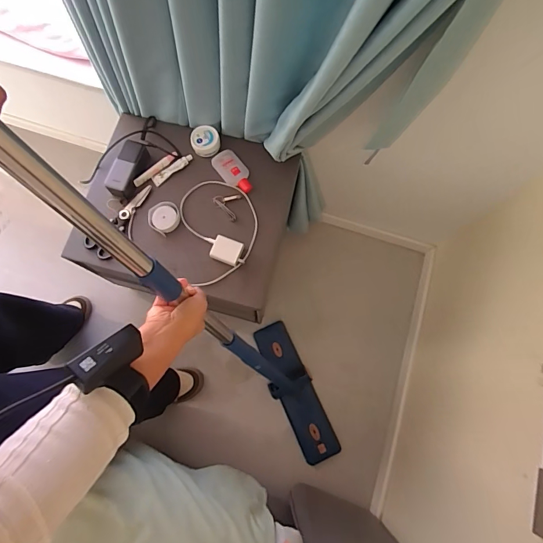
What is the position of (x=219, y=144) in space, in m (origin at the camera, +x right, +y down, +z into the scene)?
(-0.128, -0.306, 0.887)

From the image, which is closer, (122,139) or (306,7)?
(306,7)

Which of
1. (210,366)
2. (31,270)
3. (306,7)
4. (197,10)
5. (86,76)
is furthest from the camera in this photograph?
(210,366)

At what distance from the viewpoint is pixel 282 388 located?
114.4cm

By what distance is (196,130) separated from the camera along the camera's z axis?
87.4 centimetres

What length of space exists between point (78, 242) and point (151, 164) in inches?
9.69

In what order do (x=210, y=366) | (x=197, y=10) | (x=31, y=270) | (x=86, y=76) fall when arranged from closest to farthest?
(x=197, y=10) < (x=86, y=76) < (x=31, y=270) < (x=210, y=366)

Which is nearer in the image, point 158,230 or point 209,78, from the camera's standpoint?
point 209,78

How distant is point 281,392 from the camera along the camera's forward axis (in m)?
1.161

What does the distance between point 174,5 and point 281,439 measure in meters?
1.305

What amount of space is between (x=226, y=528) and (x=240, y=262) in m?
0.481

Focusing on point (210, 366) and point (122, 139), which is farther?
point (210, 366)

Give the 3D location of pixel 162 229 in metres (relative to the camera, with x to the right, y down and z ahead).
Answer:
(-0.250, -0.098, 0.848)

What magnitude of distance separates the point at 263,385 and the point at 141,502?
1.407 meters

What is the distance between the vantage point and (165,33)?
0.661 m

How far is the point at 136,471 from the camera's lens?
74.5cm

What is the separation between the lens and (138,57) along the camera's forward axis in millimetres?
714

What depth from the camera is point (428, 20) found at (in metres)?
0.417

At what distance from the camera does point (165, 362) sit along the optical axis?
438 mm

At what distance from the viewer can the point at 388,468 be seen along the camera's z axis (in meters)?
1.144

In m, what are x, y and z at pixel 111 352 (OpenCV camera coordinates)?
(-0.154, 0.076, 0.365)

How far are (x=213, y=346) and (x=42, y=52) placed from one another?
1.600 meters

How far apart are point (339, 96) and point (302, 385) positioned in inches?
32.89
